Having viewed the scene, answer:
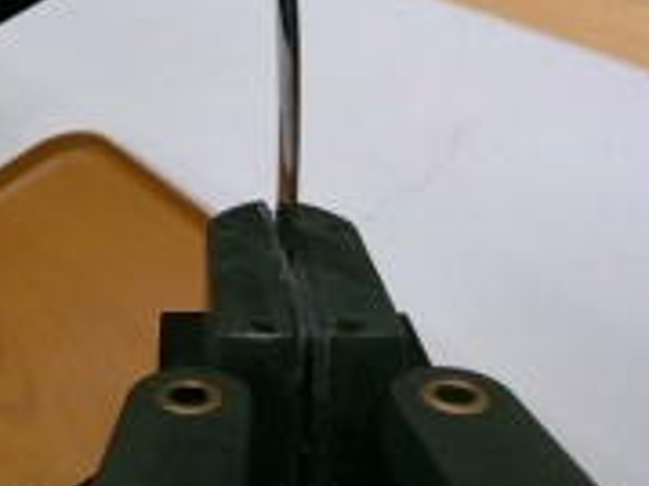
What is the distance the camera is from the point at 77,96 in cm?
49.0

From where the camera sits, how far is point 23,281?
1.249ft

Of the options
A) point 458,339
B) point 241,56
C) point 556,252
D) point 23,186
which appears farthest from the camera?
point 241,56

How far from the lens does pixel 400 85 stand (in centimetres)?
45.0

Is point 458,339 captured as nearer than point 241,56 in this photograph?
Yes

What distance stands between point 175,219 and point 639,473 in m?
0.23

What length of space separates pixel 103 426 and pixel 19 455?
0.04m

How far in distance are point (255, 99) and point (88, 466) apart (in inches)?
9.35

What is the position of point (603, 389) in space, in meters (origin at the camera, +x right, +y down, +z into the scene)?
(0.101, 0.054, 0.310)

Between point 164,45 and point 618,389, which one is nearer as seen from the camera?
point 618,389

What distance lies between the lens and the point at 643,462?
28.9cm

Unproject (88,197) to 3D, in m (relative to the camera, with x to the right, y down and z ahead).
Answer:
(-0.129, -0.025, 0.417)

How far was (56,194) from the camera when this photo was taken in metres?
0.42

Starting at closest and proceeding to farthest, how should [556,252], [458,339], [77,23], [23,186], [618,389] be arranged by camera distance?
[618,389]
[458,339]
[556,252]
[23,186]
[77,23]

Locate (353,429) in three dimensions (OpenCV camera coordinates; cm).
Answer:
(0.3, 1.9, 8.1)

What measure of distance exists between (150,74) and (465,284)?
0.841 ft

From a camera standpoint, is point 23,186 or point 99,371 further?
point 23,186

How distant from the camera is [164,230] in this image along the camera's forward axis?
39.2 cm

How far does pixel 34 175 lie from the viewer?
43.7 centimetres

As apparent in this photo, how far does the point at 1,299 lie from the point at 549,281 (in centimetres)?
25.4

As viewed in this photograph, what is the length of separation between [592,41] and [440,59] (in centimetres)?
9.1

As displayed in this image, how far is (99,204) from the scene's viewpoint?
412 millimetres

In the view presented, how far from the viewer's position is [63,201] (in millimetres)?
417
